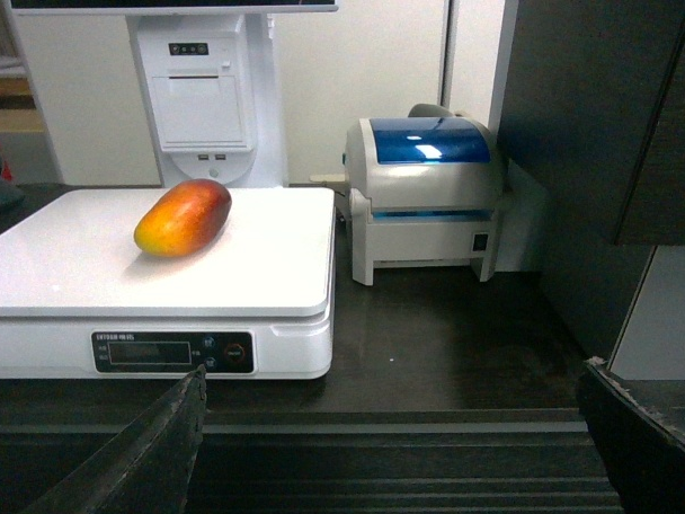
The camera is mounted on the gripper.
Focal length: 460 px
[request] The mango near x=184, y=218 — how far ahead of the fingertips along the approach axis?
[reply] About 11.9 inches
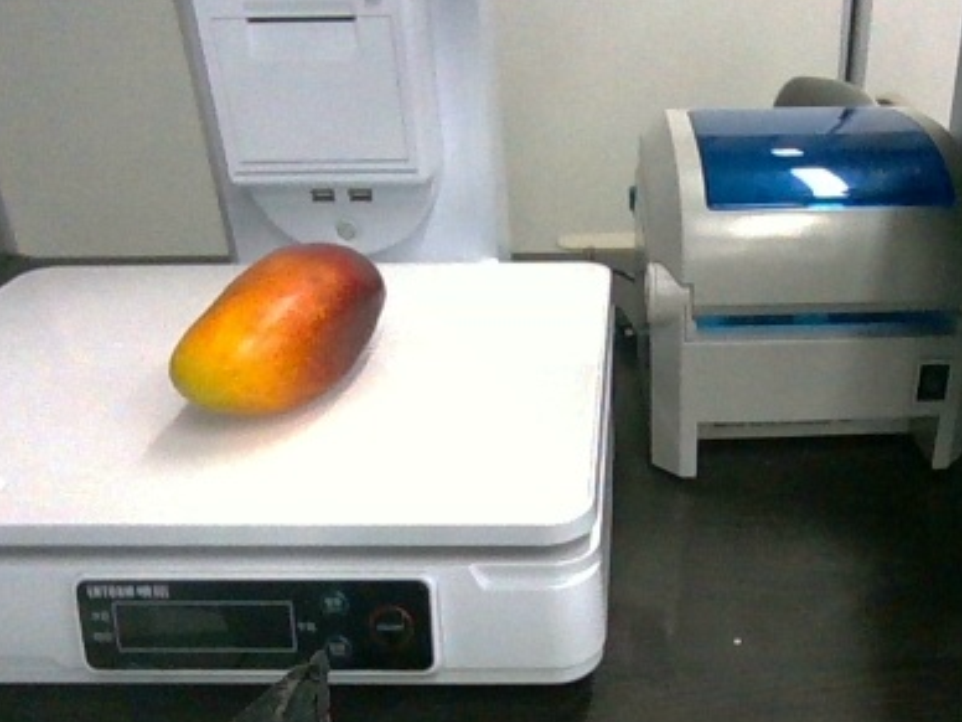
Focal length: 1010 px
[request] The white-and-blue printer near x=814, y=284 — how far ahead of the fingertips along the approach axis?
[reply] About 15.8 inches
